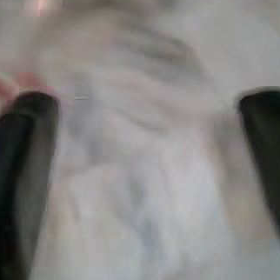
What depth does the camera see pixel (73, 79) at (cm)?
About 79.4 centimetres.

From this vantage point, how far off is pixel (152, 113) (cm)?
About 81.6 centimetres.

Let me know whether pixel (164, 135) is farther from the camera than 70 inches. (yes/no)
No.

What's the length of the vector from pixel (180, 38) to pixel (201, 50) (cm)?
About 5.8 centimetres.

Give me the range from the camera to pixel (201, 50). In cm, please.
About 84.9 centimetres.

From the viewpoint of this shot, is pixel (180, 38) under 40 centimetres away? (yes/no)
No.

